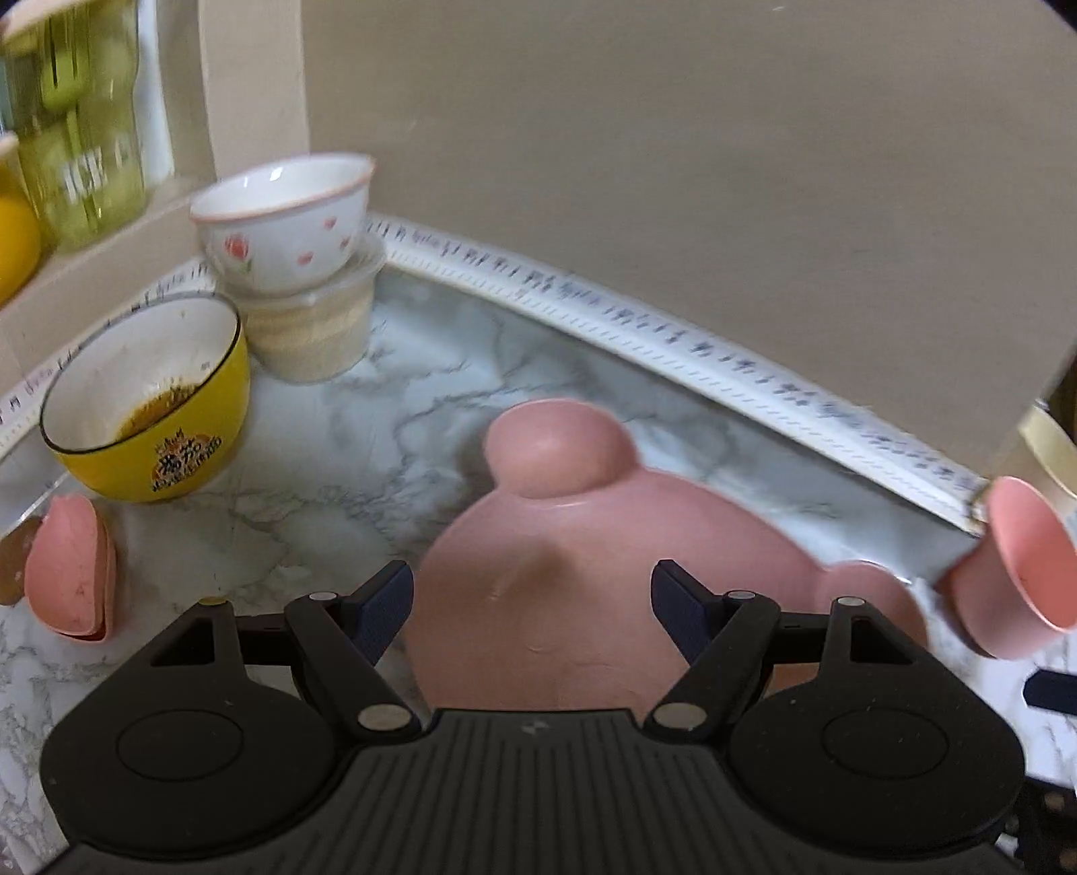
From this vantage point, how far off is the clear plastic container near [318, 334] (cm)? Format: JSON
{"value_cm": 27.9}
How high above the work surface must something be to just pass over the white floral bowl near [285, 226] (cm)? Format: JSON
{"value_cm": 12.7}
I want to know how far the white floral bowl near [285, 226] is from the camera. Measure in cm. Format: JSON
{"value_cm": 21.1}
